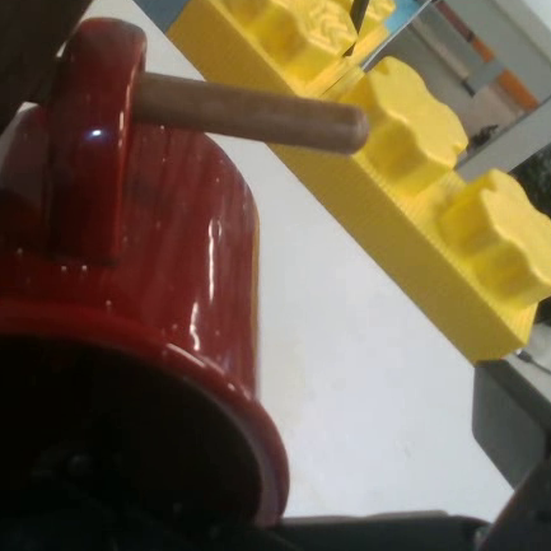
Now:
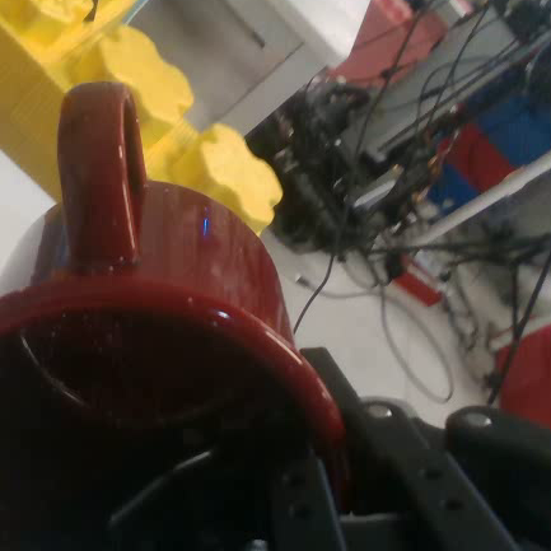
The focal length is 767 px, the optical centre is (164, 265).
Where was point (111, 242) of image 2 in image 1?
moved
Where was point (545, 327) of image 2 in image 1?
out of view
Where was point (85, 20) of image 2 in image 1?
[345, 54]
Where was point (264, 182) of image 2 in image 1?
[550, 239]
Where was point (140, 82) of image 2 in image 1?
[414, 120]
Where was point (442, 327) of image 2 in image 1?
out of view
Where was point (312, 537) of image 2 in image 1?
on the gripper
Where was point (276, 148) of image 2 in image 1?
hidden
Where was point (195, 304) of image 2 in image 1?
moved
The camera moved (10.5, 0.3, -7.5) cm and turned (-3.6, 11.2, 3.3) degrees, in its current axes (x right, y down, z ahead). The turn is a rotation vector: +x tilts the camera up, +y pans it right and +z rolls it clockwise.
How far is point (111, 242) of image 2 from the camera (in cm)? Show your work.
Match in image 1: it moved, so can't triangulate
Estimated depth ≈ 12.7 cm
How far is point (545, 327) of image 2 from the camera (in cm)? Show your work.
Match in image 1: out of view, so can't triangulate
Estimated depth ≈ 240.8 cm
